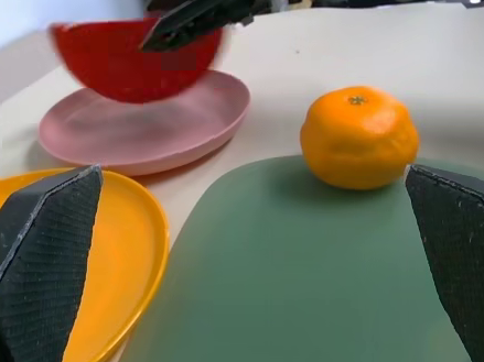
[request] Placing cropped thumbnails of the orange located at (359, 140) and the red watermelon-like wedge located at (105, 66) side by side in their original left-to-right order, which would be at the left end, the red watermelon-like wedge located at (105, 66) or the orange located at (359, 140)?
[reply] The red watermelon-like wedge.
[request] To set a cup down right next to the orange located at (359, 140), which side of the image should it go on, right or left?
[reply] Right.
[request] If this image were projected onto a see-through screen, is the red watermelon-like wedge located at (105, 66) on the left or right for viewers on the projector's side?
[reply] Left.
